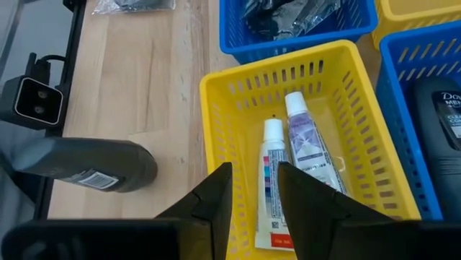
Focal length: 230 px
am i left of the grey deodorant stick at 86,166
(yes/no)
no
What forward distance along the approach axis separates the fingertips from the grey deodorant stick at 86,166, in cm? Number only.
3.5
